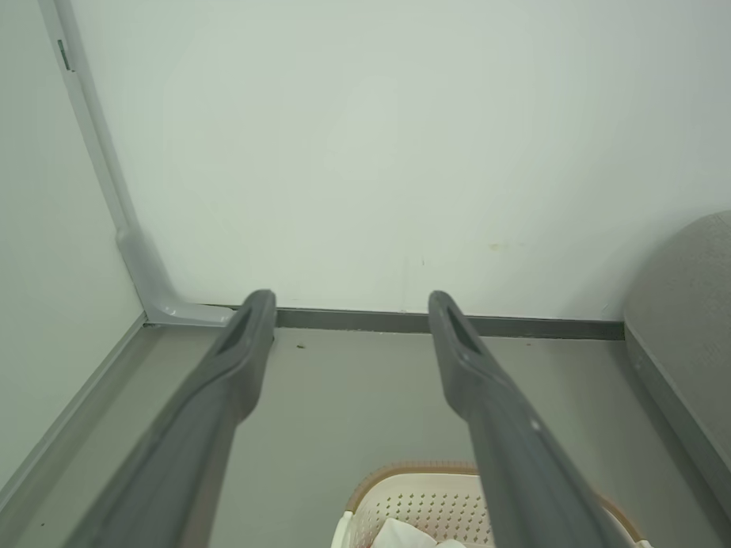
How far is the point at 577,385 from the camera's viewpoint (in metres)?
0.704

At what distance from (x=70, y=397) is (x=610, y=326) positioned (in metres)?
0.964

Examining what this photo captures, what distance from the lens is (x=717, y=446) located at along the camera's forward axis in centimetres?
48.6

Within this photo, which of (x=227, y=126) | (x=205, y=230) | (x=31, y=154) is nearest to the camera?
(x=31, y=154)

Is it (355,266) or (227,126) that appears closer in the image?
(227,126)

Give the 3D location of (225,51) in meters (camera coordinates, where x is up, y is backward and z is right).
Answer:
(0.306, -0.521, -0.191)

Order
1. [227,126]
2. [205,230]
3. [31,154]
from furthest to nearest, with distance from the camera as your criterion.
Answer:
[205,230], [227,126], [31,154]

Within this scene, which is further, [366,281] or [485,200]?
[366,281]

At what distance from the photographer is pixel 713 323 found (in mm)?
517

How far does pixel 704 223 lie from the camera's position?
22.97 inches

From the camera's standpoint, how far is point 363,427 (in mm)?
612

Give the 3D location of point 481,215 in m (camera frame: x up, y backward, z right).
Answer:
(0.098, -0.654, 0.193)

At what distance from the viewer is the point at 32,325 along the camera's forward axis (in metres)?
0.462

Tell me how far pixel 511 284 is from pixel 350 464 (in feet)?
1.418

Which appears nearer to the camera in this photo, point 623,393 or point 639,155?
point 639,155

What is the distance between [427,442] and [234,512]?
29.9 cm

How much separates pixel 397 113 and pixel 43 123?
0.475 meters

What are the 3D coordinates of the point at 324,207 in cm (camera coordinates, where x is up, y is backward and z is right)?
(11.1, -64.9, -6.8)

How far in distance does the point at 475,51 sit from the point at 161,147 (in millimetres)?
483

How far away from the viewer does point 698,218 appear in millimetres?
646

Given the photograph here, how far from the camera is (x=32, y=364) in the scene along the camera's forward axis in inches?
18.10

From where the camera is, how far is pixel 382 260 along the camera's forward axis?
2.323ft

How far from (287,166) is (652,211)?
59.9 cm
